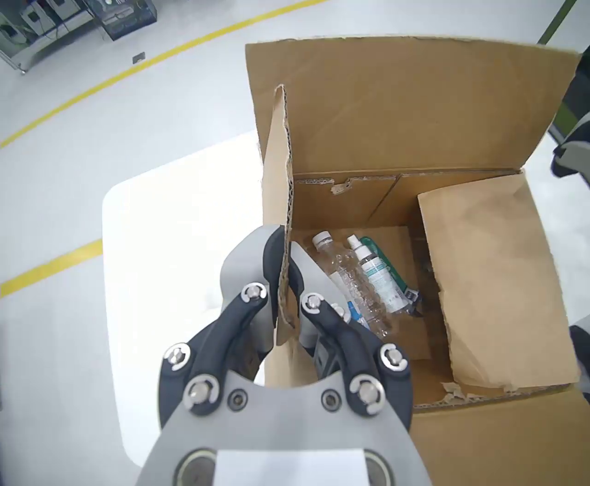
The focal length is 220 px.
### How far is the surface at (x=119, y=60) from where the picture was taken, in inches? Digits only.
66.6

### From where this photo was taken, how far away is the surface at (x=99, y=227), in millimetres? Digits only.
1235

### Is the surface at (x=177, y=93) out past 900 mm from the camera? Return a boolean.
True

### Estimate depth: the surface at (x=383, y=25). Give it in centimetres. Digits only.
142.4

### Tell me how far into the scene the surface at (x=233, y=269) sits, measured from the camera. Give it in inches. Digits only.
4.1

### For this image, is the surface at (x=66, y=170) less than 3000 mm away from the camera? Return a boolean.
True

